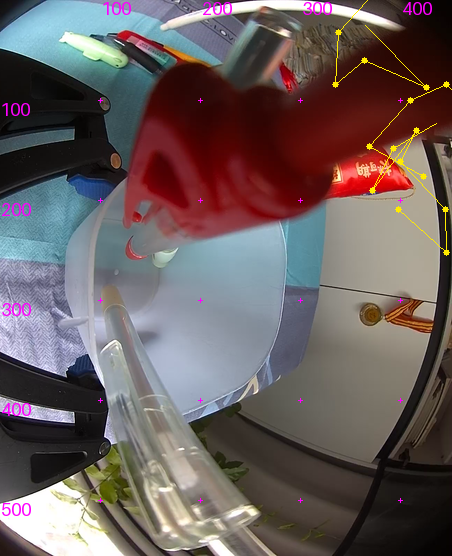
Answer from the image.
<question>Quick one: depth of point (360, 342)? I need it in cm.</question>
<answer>45.8 centimeters.</answer>
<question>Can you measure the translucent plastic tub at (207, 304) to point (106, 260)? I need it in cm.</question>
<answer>6.7 centimeters.</answer>
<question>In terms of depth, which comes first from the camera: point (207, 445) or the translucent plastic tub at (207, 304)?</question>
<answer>The translucent plastic tub at (207, 304).</answer>
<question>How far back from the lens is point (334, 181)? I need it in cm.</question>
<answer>25.1 centimeters.</answer>
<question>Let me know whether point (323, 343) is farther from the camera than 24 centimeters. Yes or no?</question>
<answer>Yes.</answer>
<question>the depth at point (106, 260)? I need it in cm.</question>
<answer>11.8 centimeters.</answer>
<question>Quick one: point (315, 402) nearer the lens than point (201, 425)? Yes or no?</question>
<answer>No.</answer>
